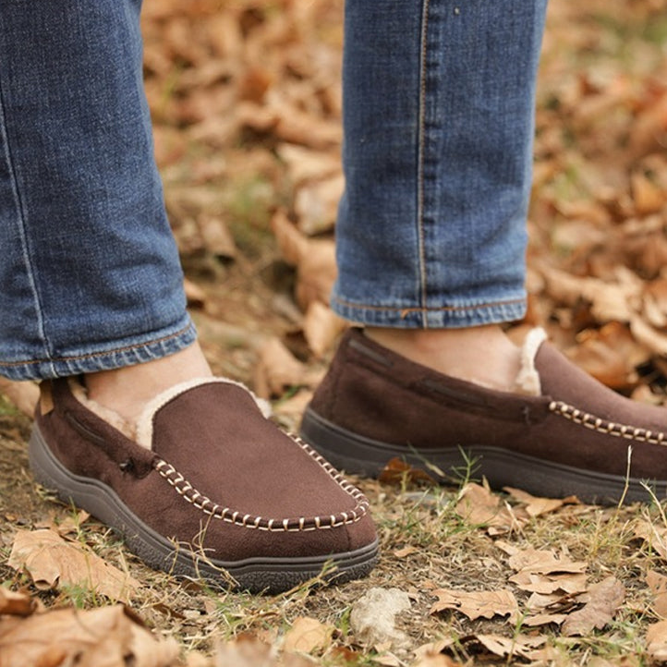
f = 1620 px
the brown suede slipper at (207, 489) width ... 12.8 cm
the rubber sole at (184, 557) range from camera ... 103.5 cm
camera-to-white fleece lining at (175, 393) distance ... 107.6 cm
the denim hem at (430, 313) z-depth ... 116.7 cm
